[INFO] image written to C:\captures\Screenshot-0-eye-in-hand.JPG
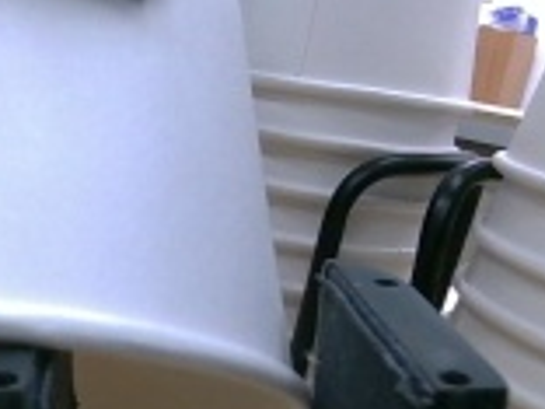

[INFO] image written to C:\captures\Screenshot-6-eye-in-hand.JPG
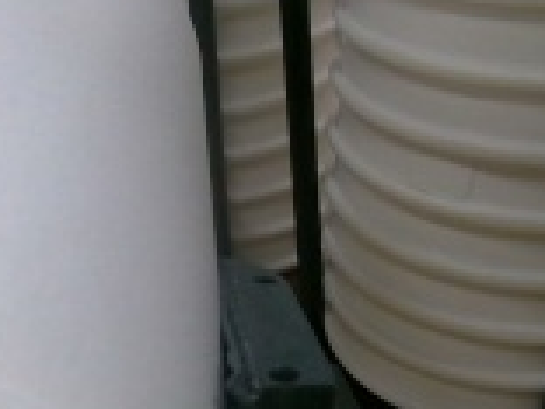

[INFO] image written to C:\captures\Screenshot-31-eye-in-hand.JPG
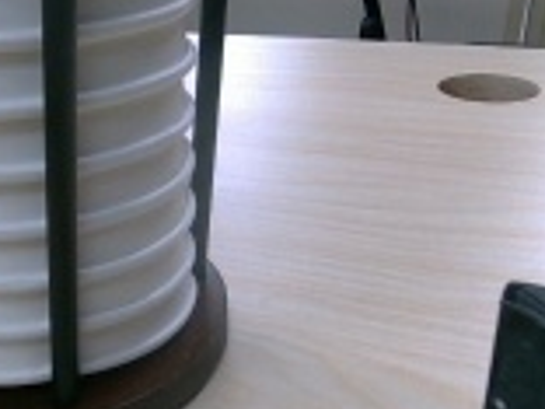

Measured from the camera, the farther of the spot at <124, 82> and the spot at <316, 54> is the spot at <316, 54>.
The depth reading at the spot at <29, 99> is 15.1cm.
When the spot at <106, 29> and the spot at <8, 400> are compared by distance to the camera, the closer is the spot at <106, 29>.
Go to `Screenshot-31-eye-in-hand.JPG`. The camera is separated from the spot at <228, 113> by 40.0cm.
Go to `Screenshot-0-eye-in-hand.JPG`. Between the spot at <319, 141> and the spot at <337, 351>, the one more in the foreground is the spot at <337, 351>.
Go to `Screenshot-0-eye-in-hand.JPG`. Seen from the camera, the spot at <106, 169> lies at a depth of 10.7cm.
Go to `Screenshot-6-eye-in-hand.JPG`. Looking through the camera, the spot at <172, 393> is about 6.9cm away.
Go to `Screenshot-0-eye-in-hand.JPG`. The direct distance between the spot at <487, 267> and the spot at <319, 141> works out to 5.5cm.
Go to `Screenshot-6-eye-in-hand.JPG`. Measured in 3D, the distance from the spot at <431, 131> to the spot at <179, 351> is 9.7cm.
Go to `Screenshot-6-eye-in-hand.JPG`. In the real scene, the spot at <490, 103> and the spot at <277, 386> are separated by 9.3cm, point to point.
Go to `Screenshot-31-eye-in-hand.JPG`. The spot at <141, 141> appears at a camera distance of 16.9cm.
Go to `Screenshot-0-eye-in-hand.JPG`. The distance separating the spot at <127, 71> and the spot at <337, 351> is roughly 5.3cm.
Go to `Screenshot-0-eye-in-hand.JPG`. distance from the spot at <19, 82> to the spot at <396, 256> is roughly 15.2cm
